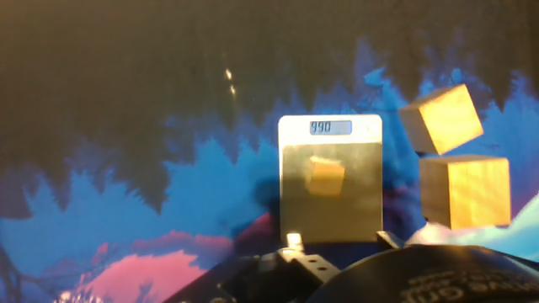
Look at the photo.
6 cm wide hole, the scale pass or not
Write 1 for yes and 0 for no. 0
Based on this photo, what's the distance between the cube @ column 439, row 118 and the scale @ column 330, row 143? Round it. approx. 10 cm
